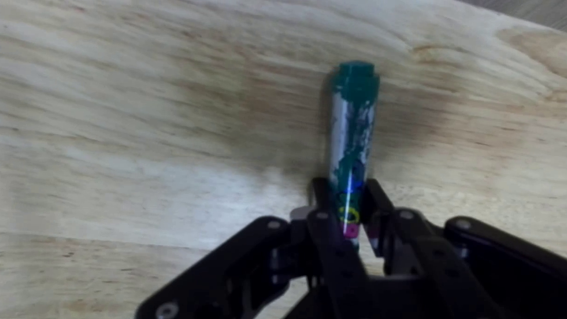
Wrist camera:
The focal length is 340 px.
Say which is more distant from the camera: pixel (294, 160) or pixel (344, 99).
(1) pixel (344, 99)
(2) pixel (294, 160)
2
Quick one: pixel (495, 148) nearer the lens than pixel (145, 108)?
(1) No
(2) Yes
1
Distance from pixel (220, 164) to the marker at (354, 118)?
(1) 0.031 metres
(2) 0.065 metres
2
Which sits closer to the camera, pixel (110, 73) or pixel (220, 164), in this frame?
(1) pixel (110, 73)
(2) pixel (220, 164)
1
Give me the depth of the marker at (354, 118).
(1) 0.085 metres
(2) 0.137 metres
2
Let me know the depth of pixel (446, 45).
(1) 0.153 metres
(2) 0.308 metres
1
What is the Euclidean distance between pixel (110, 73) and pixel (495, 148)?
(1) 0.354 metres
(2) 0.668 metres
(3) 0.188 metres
3
